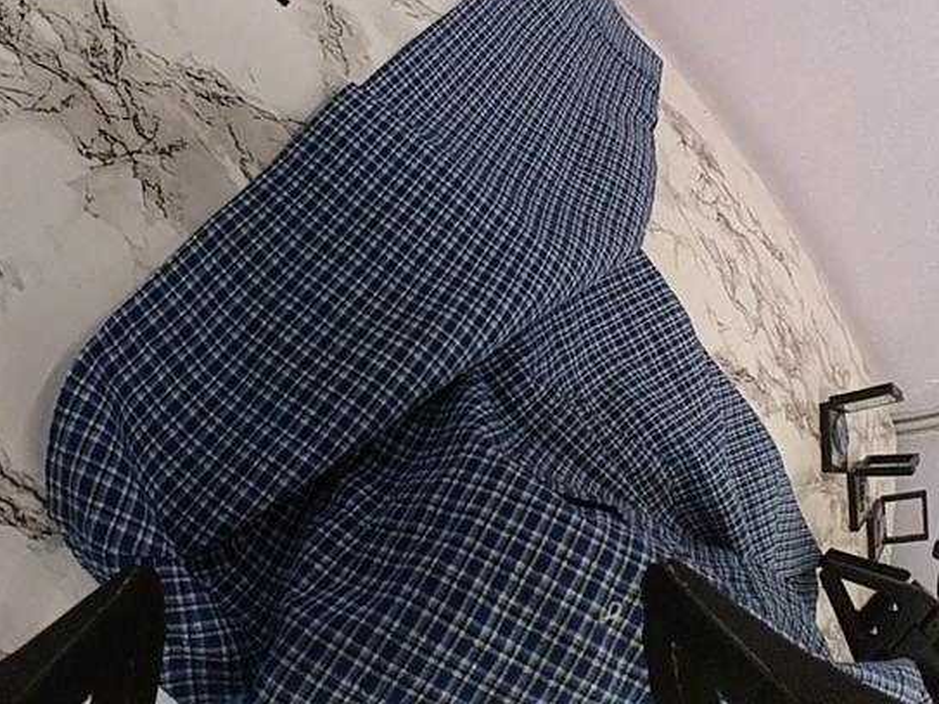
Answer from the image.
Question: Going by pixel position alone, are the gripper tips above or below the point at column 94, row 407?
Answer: Below

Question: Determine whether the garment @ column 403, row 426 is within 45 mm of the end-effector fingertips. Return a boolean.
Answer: False

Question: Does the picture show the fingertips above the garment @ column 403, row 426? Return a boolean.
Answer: False

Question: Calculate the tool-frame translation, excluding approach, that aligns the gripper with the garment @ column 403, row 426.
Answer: Right by 1 mm, down by 28 mm

